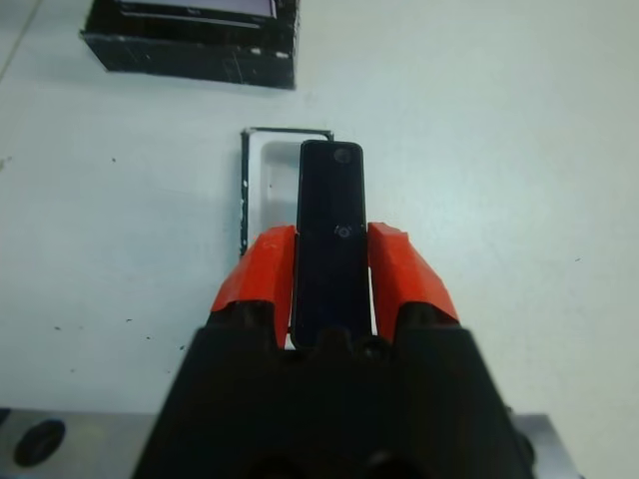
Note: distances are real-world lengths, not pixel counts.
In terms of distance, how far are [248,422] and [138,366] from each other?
5.47 inches

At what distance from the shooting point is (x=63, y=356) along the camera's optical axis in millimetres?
147

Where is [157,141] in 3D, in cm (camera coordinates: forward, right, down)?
(17.0, -9.8, -6.7)

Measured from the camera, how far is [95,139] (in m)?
0.165

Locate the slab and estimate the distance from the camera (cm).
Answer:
(330, 230), 11.8 cm

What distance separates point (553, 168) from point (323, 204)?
7.02 inches

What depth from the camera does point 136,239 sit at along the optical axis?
16.1 cm

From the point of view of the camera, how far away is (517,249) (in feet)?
0.622

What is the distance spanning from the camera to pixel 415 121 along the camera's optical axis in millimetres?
193

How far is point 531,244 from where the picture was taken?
0.191 m

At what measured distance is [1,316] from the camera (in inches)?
5.74

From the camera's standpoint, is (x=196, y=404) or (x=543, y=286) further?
(x=543, y=286)

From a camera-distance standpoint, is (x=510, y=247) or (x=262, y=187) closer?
(x=262, y=187)

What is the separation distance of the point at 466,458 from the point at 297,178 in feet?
0.513

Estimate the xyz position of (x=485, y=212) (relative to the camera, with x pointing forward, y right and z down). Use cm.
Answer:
(19.0, 10.0, -3.0)

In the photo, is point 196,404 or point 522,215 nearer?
point 196,404

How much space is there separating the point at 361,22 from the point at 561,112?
0.502 feet

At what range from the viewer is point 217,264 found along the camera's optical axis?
0.540ft
